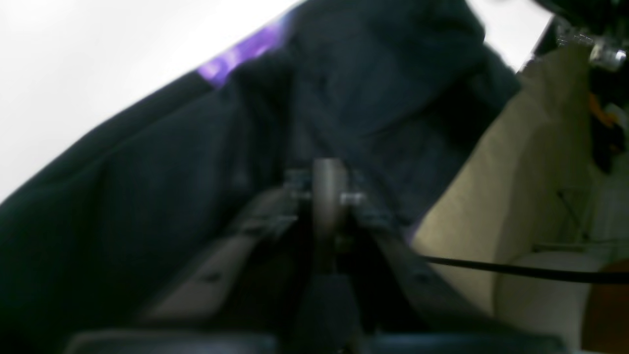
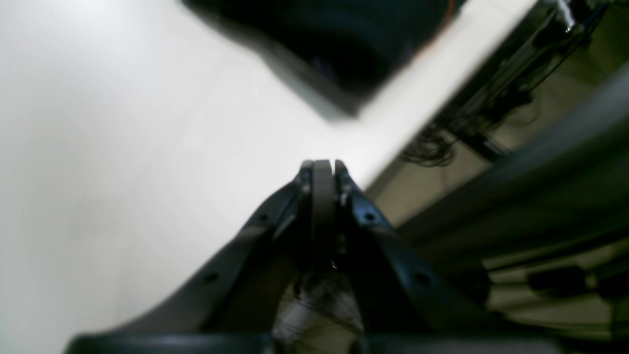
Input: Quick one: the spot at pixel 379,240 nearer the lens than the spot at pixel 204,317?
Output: No.
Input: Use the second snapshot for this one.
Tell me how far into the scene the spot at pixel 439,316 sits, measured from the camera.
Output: Depth: 5.3 cm.
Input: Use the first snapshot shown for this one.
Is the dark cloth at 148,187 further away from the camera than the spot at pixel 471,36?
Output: No.
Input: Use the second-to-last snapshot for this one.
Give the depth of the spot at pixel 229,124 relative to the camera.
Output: About 15.2 cm.
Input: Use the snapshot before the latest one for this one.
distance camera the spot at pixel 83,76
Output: It's about 12.8 cm away.
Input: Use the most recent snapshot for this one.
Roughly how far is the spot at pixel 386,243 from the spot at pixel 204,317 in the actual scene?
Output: Best guess: 4.7 cm.
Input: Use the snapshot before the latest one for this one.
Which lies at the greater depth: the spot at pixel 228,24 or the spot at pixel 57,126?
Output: I think the spot at pixel 228,24.
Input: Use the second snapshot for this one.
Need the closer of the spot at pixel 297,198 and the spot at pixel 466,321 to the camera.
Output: The spot at pixel 466,321 sits closer.
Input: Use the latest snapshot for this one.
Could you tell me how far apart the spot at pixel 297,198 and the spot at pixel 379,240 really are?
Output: I'd say 3.2 cm.
